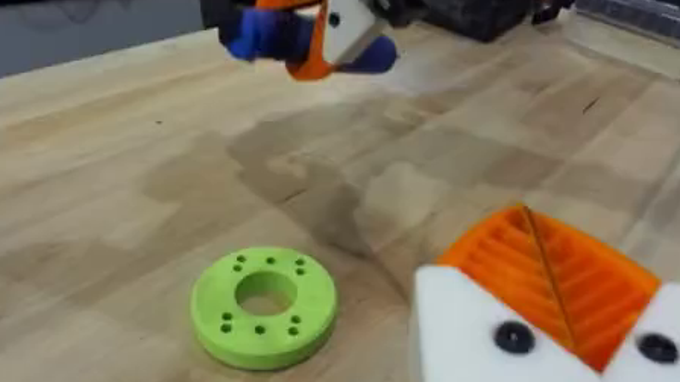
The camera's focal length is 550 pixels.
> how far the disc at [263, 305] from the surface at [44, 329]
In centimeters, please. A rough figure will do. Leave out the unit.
12
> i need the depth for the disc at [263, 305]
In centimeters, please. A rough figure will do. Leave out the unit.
36
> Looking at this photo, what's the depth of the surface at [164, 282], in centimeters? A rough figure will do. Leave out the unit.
37
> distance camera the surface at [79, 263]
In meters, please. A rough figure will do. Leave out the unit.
0.38
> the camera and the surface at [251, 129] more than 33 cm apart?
Yes
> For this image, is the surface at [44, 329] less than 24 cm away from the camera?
No
